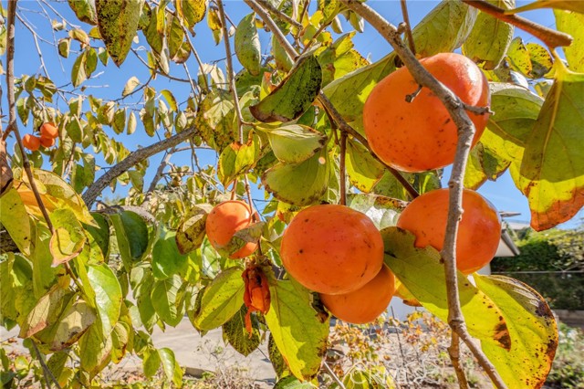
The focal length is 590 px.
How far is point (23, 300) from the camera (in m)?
0.626
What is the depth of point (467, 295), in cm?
35.4
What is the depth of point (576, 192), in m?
0.404
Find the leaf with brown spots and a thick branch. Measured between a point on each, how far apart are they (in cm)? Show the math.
Leaf with brown spots: at (436, 288), depth ≈ 37.4 cm
Thick branch: at (132, 162), depth ≈ 135.1 cm
Difference in the image plane ≈ 47.9 cm
Depth difference = 135.1 - 37.4 = 97.7 cm
Straight-line distance = √(difference in the image plane² + depth difference²) = √(47.9² + 97.7²) = 108.8 cm
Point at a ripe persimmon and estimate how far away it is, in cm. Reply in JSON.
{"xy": [422, 115], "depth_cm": 36.6}
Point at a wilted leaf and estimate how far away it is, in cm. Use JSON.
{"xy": [556, 154], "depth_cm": 38.9}
